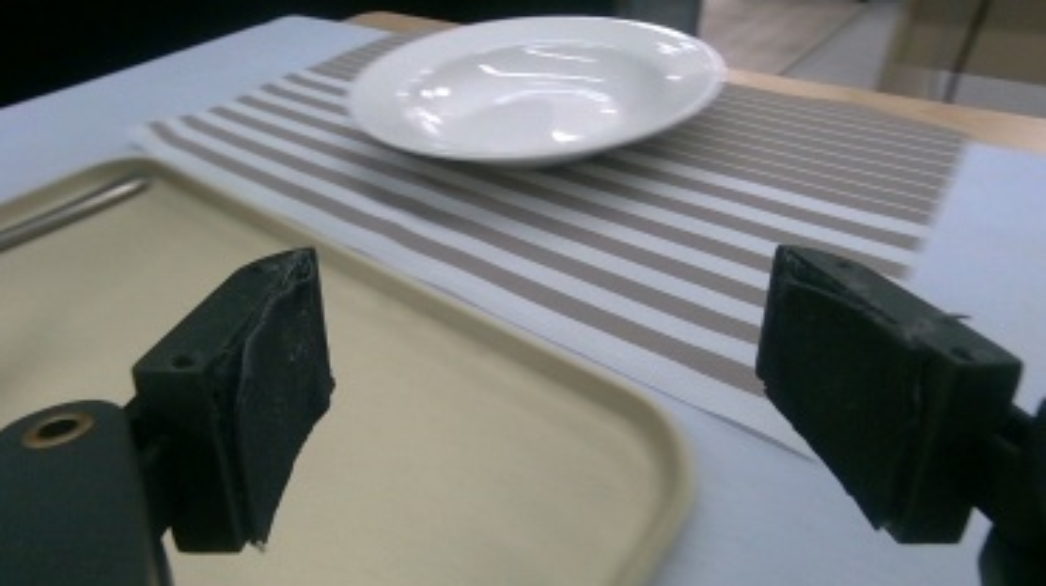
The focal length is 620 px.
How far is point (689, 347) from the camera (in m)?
0.226
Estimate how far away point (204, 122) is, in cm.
43.0
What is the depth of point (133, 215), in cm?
33.0
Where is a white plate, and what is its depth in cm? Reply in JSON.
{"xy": [520, 94], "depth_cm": 40.4}
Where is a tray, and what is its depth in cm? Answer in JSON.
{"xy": [486, 502], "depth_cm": 18.1}
